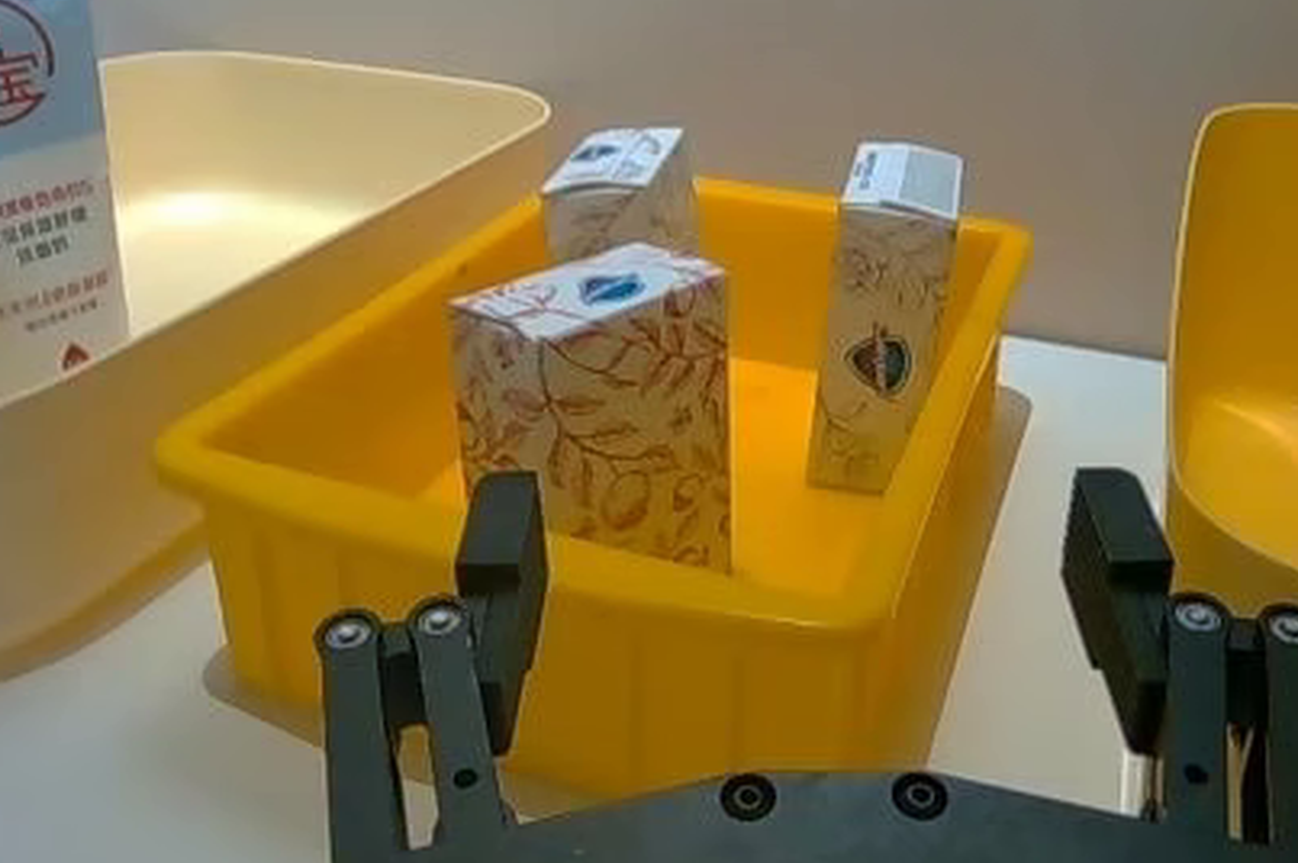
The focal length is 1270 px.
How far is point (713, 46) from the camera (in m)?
0.542
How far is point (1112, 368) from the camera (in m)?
0.512
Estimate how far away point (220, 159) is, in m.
0.638
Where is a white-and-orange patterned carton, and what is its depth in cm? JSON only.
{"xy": [591, 371], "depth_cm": 29.7}
